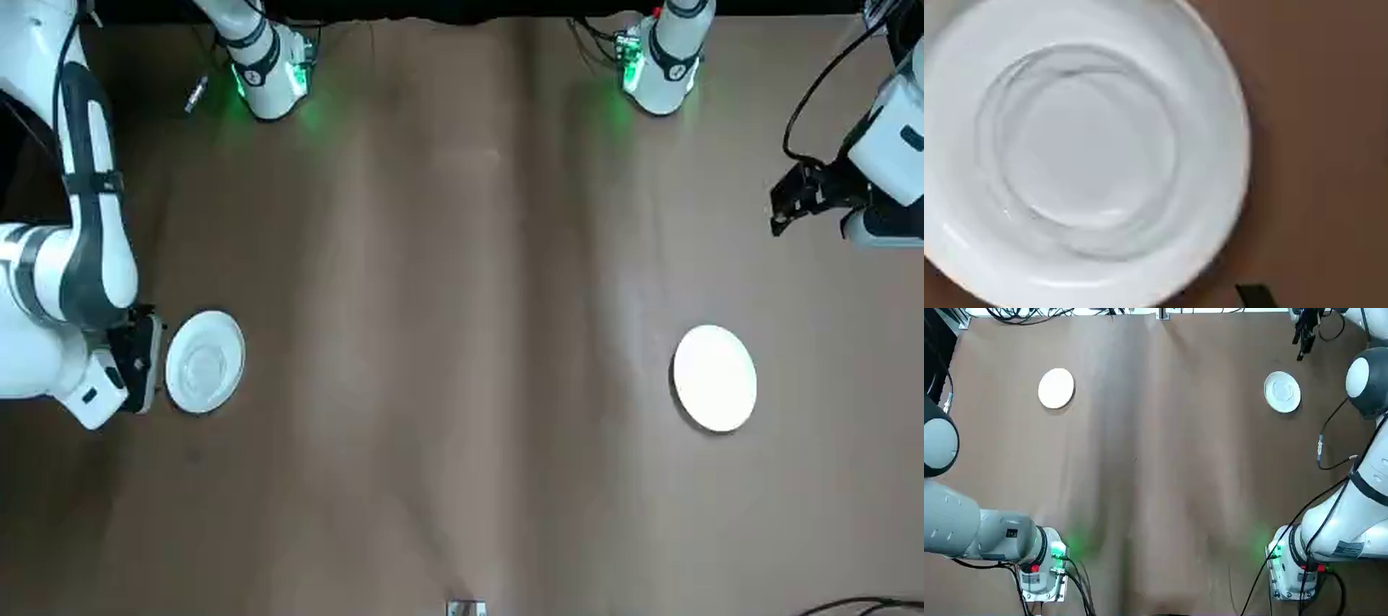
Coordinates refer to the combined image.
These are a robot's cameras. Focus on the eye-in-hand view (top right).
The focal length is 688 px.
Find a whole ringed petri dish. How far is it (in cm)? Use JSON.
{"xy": [1061, 131], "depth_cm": 33.8}
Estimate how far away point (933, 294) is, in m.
0.374
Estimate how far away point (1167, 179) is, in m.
0.328
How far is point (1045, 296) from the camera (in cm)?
34.4
